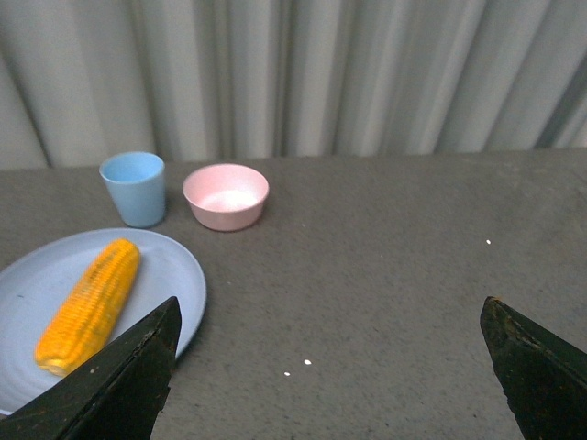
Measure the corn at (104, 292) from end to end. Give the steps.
Physical size ≈ 15.1 cm
Edges: (51, 372), (135, 246)
Size in the image = √((135 − 51)² + (372 − 246)²) = 151 px
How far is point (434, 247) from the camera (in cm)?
51.9
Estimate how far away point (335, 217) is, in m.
0.557
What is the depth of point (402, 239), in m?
0.527
